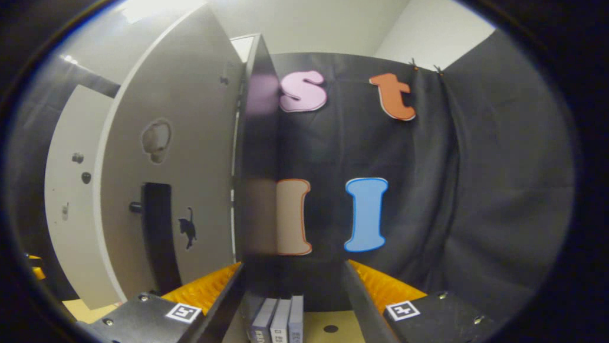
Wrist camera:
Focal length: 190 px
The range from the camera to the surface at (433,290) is 0.574 meters.
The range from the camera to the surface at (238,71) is 0.346 meters.
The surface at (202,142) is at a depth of 0.243 meters.
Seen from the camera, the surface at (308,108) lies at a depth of 0.703 meters.
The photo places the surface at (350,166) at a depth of 0.671 meters.
